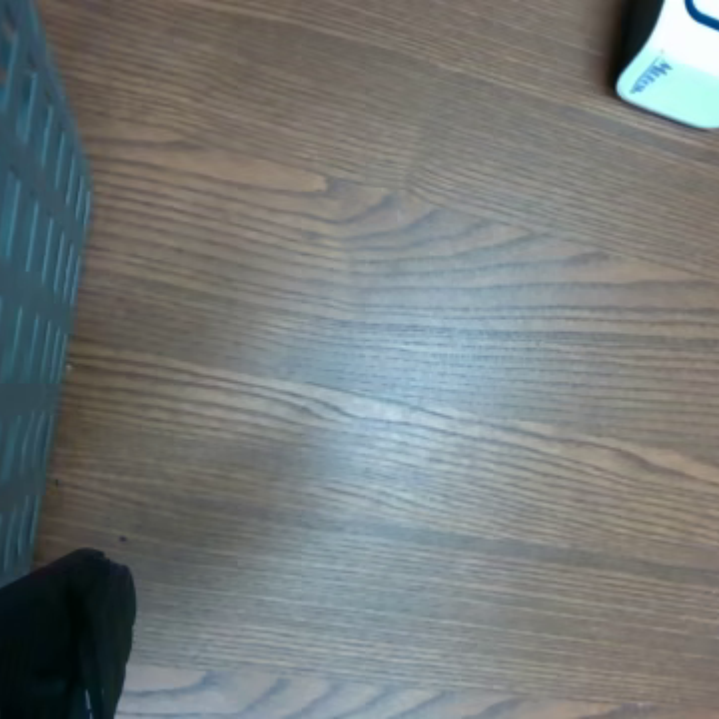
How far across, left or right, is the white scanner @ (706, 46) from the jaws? right: 161 millimeters
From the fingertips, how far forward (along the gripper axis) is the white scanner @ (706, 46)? 354 millimeters
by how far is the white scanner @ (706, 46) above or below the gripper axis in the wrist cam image up: 72 millimeters
